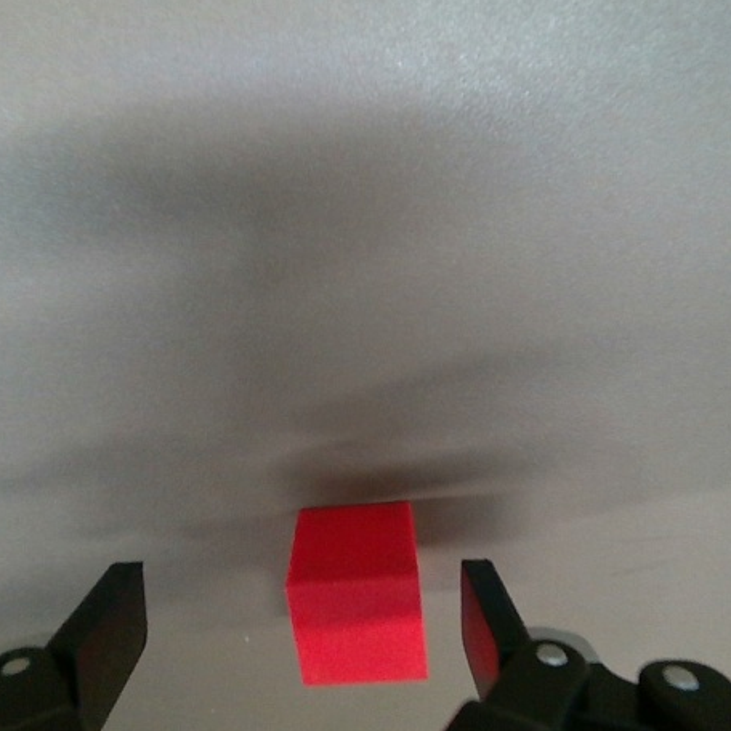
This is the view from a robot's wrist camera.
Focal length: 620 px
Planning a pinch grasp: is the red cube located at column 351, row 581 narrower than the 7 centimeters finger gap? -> yes
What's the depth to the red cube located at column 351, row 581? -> 16.2 centimeters
